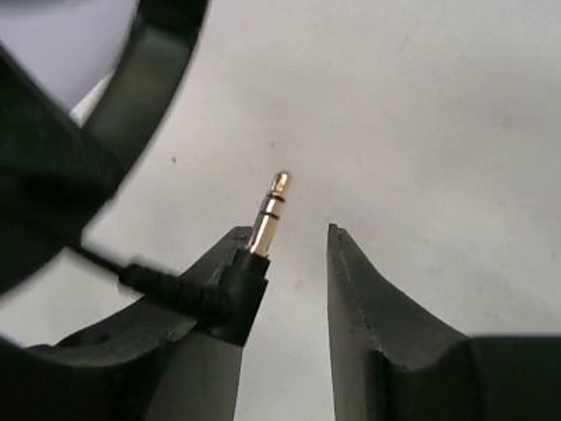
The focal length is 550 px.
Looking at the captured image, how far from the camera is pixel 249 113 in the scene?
0.447 metres

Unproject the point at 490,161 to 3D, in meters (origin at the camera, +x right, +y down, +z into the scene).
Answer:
(0.115, -0.027, 0.294)

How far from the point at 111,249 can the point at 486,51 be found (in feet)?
1.043

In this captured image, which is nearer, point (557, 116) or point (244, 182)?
point (557, 116)

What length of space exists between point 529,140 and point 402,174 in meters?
0.074

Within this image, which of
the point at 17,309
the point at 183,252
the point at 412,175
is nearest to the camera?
the point at 412,175

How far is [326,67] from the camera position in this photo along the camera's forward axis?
426 millimetres

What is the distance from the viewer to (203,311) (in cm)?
9.2

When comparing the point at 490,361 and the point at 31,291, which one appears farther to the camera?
the point at 31,291

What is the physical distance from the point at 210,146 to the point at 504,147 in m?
0.241

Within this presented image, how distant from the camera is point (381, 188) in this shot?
327 millimetres

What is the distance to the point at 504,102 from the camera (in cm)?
31.0

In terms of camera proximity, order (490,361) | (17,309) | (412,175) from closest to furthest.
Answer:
(490,361) < (412,175) < (17,309)

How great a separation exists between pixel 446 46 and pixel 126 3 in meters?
0.447

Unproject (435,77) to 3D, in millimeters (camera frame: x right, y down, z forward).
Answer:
(103, -88, 352)

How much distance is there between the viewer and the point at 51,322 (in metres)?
0.439

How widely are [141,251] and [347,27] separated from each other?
0.242m

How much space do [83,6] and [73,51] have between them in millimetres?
54

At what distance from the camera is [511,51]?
1.079ft

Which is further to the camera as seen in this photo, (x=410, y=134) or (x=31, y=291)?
(x=31, y=291)

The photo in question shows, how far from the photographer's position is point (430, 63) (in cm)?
36.3

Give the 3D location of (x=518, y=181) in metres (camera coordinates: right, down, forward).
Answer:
(0.124, -0.015, 0.278)

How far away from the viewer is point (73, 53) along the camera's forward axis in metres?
0.655
